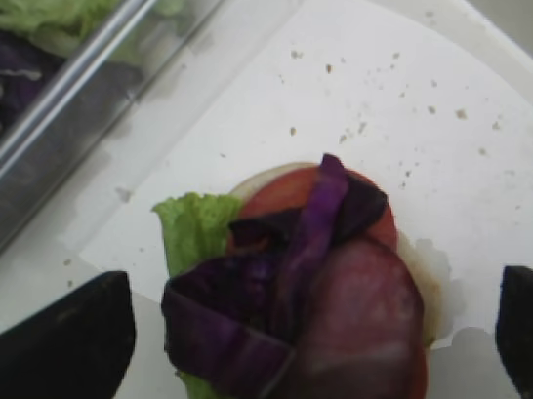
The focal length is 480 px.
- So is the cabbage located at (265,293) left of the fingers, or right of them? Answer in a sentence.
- The lateral correction needed for the cabbage located at (265,293) is to the left.
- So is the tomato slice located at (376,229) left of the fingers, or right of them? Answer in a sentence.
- The lateral correction needed for the tomato slice located at (376,229) is to the right.
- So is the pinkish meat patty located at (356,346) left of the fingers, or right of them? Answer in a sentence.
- The lateral correction needed for the pinkish meat patty located at (356,346) is to the right.
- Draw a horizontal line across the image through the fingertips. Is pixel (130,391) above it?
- No.
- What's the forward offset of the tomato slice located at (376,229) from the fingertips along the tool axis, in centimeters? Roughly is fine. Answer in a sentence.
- The along-axis distance from the fingertips to the tomato slice located at (376,229) works out to 4 centimeters.
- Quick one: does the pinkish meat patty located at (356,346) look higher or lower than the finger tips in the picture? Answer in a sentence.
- In the picture, the pinkish meat patty located at (356,346) appears lower than the finger tips.
